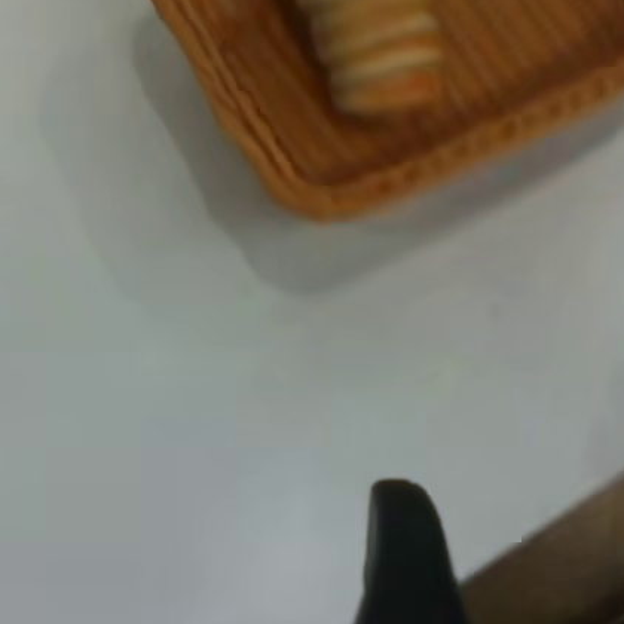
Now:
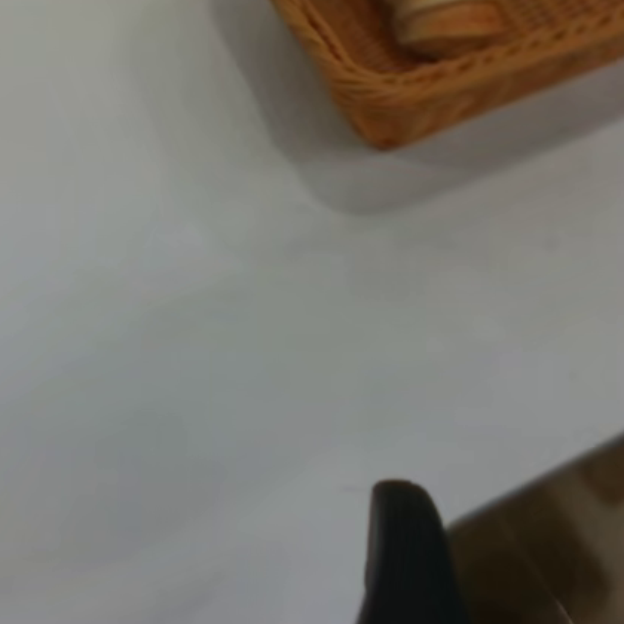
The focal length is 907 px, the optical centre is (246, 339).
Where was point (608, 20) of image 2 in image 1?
[558, 108]
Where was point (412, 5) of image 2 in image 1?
[349, 72]
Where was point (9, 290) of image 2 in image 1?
out of view
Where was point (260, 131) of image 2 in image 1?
[196, 208]
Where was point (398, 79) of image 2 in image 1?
[341, 192]
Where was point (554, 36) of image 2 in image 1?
[502, 130]
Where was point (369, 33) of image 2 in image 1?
[302, 88]
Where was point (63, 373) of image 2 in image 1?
[11, 503]
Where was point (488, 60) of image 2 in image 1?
[434, 162]
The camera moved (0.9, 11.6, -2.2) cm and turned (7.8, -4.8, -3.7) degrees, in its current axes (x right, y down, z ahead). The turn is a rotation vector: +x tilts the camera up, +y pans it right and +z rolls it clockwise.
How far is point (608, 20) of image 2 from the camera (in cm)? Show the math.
Same point in image 1: (558, 108)
Lens distortion: small
Without the rotation = (558, 108) rotated by (-7.8, 4.8, 3.7) degrees = (648, 253)
Disparity in y = 253 - 20 = 233 px
Pixels from centre = 253 - 339 = -86 px
Depth = (focal length * move down - pixels from centre * move ahead) / disparity = (907 * 11.6 - (-86) * (-2.2)) / 233 = (10521.2 - 189.2) / 233 = 10332 / 233 = 44.3 cm
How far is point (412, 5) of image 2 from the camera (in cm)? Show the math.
Same point in image 1: (349, 72)
Lens distortion: small
Without the rotation = (349, 72) rotated by (-7.8, 4.8, 3.7) degrees = (436, 209)
Disparity in y = 209 - 5 = 204 px
Pixels from centre = 209 - 339 = -130 px
Depth = (focal length * move down - pixels from centre * move ahead) / disparity = (907 * 11.6 - (-130) * (-2.2)) / 204 = (10521.2 - 286) / 204 = 10235.2 / 204 = 50.2 cm
